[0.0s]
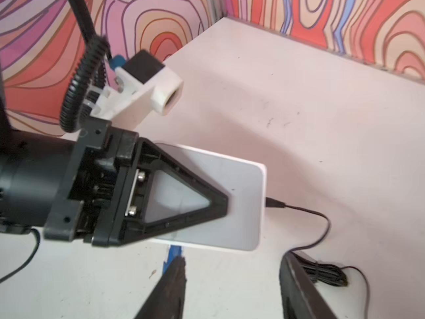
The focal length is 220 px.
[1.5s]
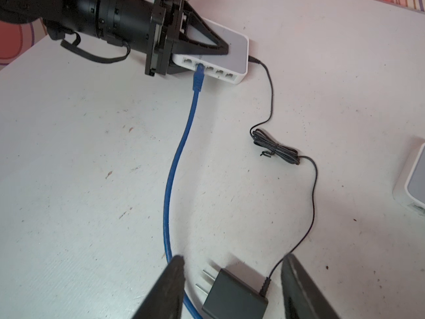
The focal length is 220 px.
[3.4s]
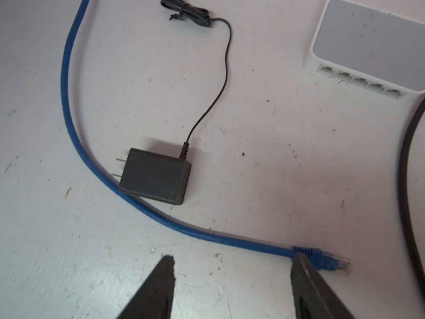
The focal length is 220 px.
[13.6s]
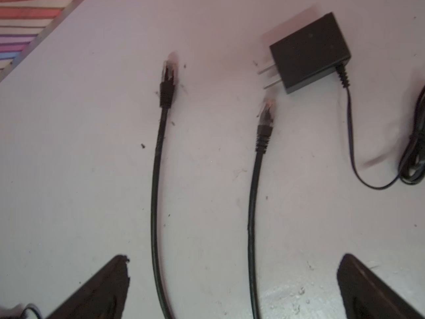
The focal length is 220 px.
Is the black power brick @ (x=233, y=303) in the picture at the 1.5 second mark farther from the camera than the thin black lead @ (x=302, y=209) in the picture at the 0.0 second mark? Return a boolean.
False
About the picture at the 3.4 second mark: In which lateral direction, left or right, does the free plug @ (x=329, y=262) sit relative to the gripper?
Right.
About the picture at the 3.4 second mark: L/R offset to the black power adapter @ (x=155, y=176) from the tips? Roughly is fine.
2 inches left.
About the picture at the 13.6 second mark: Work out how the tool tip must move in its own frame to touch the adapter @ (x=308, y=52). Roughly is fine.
2 inches right, 3 inches up, 4 inches forward.
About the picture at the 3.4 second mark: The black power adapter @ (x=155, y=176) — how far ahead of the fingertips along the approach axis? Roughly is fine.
3 inches.
